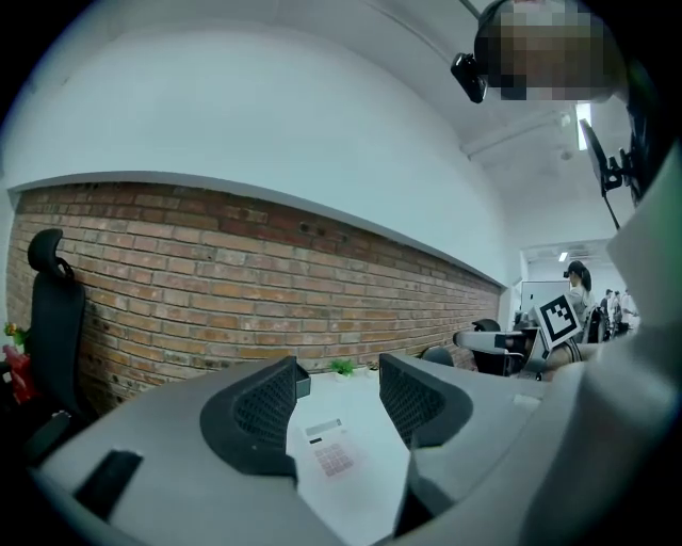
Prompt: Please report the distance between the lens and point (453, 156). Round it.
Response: Approx. 1.13 meters.

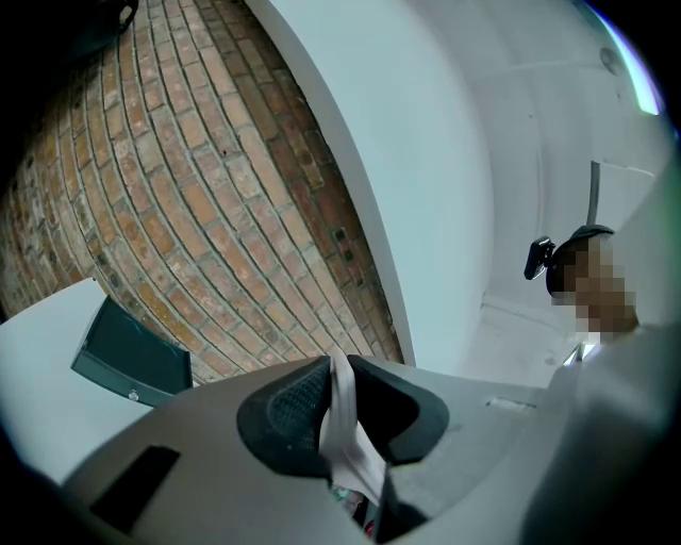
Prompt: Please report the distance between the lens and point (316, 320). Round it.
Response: Approx. 0.53 meters.

